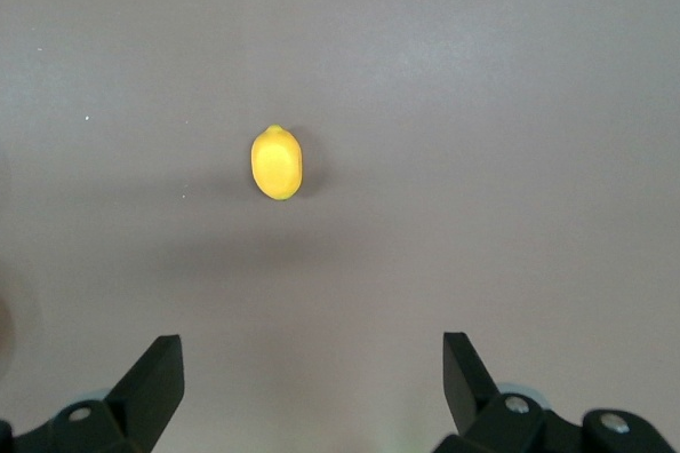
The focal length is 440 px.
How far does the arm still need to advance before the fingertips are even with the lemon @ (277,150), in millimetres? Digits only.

361

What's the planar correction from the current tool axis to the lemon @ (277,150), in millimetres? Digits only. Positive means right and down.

(-62, -53)

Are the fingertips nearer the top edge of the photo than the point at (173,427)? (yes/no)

Yes

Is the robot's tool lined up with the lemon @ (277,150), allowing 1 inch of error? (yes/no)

No

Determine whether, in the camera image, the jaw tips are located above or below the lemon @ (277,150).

Below

